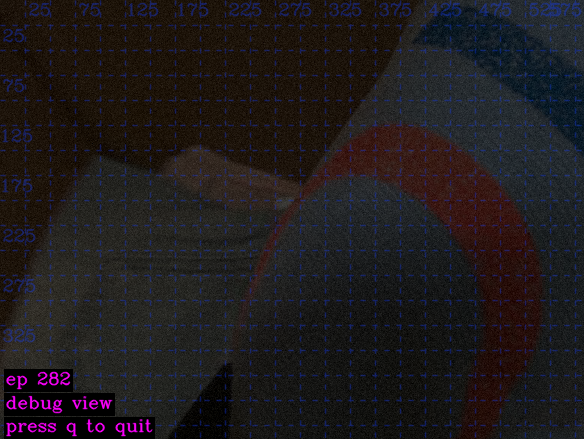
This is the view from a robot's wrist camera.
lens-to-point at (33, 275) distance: 0.310 m.
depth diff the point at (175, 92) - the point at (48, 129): -0.116 m.
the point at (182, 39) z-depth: 0.310 m.
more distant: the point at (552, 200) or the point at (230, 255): The point at (230, 255).
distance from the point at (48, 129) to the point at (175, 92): 0.191 m.
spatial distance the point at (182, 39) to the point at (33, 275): 0.174 m.
